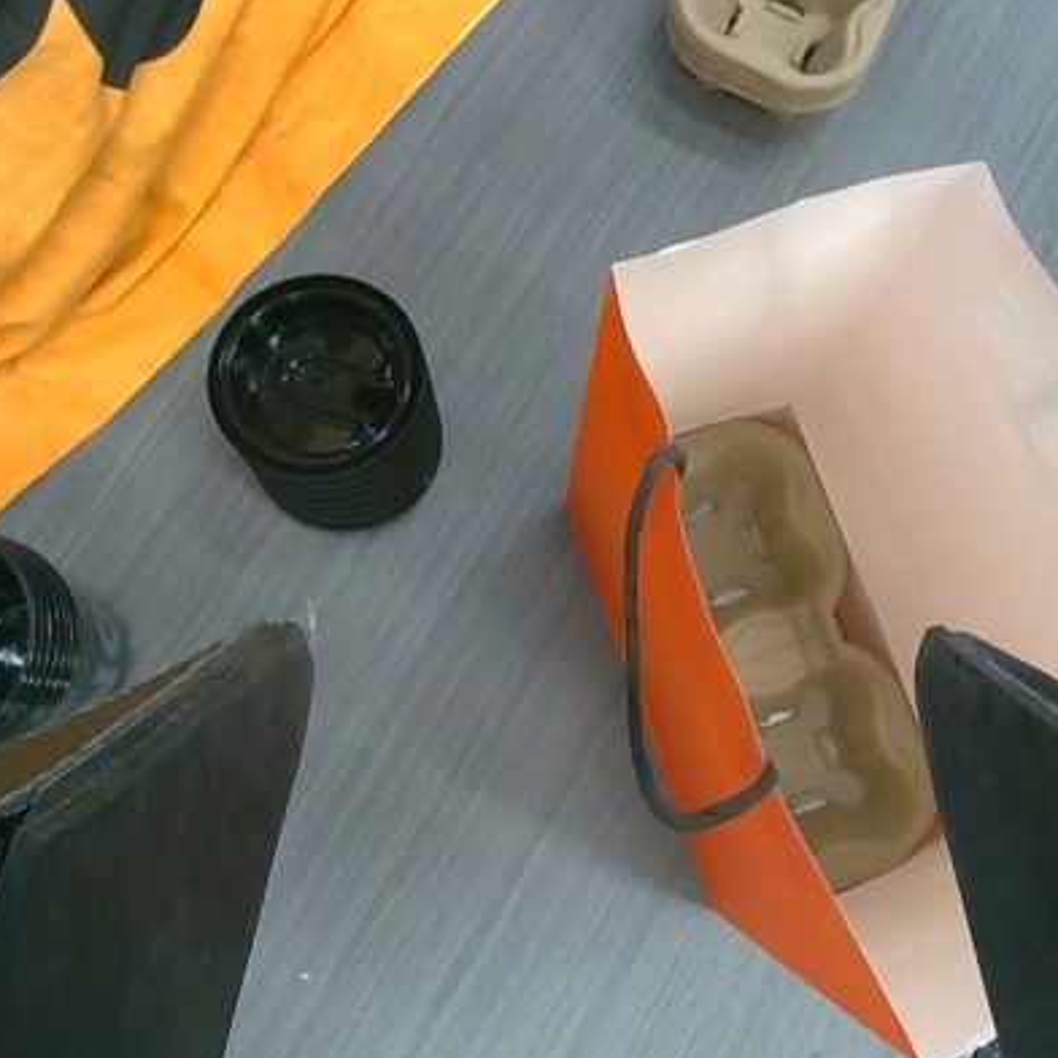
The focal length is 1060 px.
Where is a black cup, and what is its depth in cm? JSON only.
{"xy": [317, 381], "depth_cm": 45.5}
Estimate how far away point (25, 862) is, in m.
0.079
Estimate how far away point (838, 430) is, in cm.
45.4
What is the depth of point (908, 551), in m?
0.431
